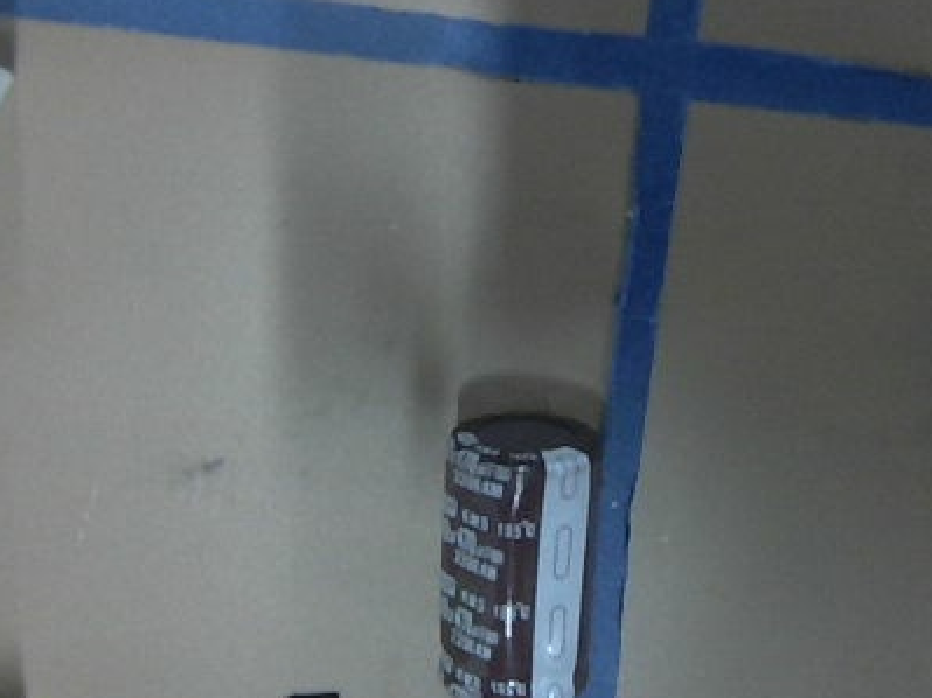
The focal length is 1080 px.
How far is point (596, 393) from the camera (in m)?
0.221
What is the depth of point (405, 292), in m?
0.216
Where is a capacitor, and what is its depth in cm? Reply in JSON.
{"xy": [519, 472], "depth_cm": 19.5}
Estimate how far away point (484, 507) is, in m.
0.198
